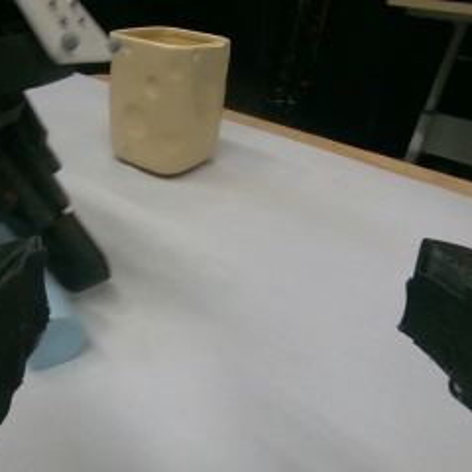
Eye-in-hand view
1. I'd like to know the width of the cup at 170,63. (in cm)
9.7 centimetres.
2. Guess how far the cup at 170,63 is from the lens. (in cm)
32.4 centimetres.
